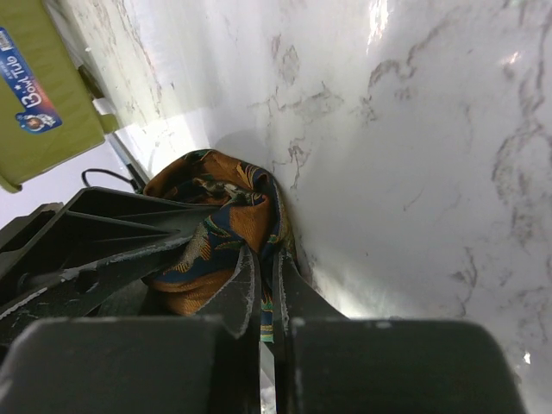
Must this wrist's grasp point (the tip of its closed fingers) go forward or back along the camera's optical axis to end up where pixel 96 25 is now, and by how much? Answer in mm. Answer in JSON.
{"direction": "forward", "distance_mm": 136}

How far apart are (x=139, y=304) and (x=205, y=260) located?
0.052 m

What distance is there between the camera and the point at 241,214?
5.37 inches

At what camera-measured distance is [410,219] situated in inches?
3.29

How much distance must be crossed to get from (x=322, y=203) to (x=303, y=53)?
0.161 ft

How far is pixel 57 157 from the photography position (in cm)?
46.7

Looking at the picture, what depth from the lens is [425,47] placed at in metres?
0.059

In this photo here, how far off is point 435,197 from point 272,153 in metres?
0.068

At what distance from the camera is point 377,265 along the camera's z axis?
0.348ft

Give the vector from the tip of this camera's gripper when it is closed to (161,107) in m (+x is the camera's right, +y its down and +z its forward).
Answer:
(-0.077, -0.091, 0.086)

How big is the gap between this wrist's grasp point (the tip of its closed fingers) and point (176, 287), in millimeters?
45

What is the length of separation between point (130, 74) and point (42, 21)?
0.220 m

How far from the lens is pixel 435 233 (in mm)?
79

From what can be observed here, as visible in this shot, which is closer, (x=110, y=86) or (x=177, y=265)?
(x=177, y=265)

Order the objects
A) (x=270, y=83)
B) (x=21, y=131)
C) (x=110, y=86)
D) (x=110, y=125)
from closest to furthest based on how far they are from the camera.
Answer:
(x=270, y=83)
(x=110, y=86)
(x=21, y=131)
(x=110, y=125)

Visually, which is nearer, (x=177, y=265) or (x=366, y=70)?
(x=366, y=70)

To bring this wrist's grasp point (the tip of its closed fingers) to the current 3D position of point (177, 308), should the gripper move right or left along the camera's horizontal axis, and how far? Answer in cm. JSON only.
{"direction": "left", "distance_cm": 4.4}

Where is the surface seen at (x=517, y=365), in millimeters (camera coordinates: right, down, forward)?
(56, 36, 77)

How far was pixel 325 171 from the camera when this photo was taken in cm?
10.4

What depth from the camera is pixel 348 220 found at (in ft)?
0.350

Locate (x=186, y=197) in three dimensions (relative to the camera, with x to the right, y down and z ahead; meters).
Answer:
(-0.048, -0.005, 0.186)

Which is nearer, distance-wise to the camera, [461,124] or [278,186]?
[461,124]

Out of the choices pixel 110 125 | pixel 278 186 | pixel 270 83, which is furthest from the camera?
pixel 110 125

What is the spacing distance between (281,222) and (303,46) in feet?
0.229

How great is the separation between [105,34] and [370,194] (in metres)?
0.277

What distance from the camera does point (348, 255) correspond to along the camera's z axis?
118 millimetres

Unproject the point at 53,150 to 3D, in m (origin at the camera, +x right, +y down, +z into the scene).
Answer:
(-0.301, -0.078, 0.456)
